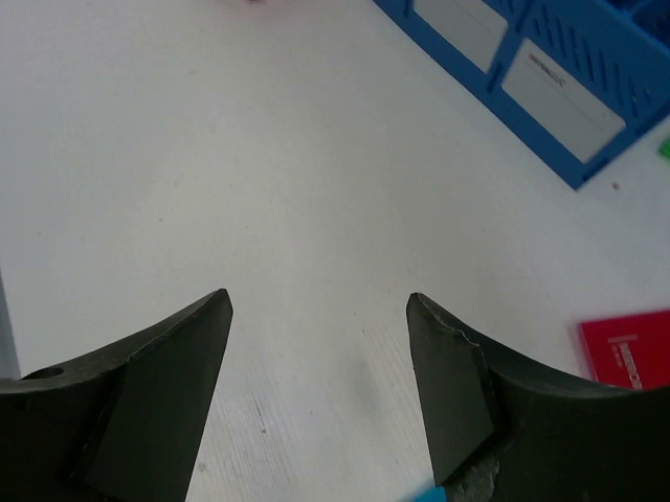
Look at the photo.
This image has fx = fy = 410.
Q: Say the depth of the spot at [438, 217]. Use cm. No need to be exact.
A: It's roughly 32 cm from the lens.
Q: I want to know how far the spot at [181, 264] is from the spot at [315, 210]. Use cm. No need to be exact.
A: About 11 cm, straight-line.
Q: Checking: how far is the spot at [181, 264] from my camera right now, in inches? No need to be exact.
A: Somewhere near 13 in.
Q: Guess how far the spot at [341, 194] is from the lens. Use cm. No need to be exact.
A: Close to 33 cm.
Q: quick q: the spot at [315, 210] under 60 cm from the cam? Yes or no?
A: Yes.
